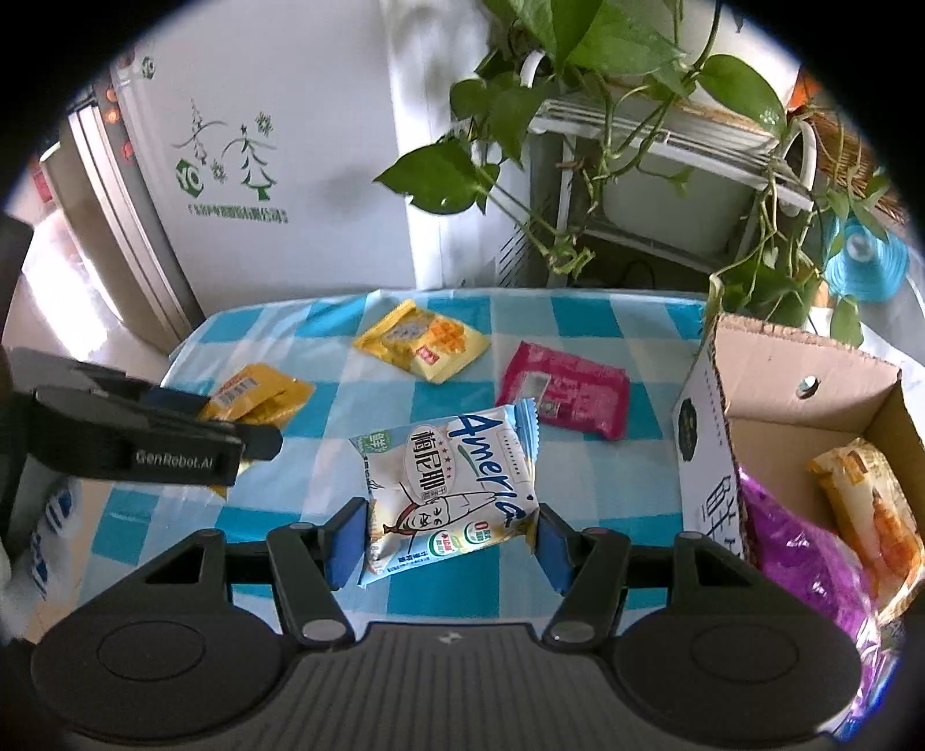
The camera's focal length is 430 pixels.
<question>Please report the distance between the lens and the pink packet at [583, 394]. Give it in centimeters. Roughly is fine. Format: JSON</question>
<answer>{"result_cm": 27}</answer>
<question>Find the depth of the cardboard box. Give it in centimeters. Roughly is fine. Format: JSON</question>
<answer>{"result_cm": 24}</answer>
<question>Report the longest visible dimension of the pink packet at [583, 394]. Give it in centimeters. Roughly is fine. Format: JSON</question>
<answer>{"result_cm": 9}</answer>
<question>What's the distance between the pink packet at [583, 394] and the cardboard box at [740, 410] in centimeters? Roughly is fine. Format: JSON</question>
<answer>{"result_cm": 11}</answer>
